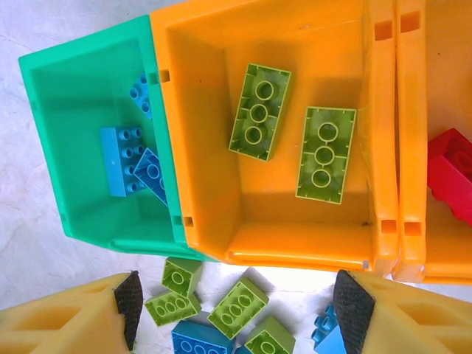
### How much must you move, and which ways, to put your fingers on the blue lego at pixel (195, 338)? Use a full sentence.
For the tool tip to get to the blue lego at pixel (195, 338), move it 39mm left, 198mm down and 119mm forward.

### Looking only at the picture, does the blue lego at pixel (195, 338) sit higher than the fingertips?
No.

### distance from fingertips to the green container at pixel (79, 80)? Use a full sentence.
The gap between the jaw tips and the green container at pixel (79, 80) is about 233mm.

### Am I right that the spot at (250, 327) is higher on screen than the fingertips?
No.

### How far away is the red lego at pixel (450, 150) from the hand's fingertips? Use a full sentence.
From the fingertips, the distance to the red lego at pixel (450, 150) comes to 153mm.

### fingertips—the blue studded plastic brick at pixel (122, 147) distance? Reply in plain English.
Straight-line range from the fingertips to the blue studded plastic brick at pixel (122, 147): 201mm.

